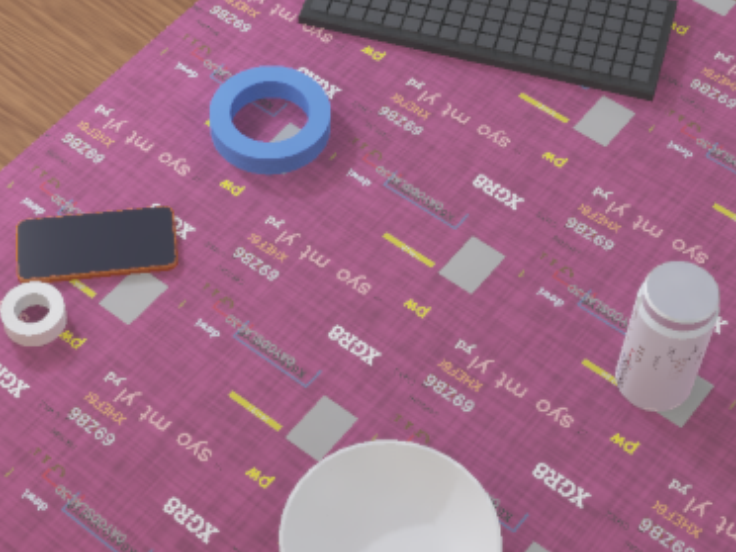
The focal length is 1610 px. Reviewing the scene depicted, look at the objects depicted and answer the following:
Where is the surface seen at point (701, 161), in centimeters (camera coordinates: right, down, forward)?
(31.2, -10.8, 152.4)

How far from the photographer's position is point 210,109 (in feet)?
4.976

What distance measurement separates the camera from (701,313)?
49.53 inches

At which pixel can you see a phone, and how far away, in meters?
[95, 244], 1.444 meters

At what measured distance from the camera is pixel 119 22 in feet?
8.808

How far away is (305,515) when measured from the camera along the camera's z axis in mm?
1282

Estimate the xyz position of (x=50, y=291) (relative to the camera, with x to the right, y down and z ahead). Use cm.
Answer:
(-27.9, 1.4, 140.1)

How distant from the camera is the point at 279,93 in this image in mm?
1553

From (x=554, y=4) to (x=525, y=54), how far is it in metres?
0.076

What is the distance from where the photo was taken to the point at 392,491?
4.297 ft

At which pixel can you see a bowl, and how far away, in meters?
[390, 541], 1.290 meters

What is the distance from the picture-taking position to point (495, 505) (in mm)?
1314

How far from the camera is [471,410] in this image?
1.365 meters
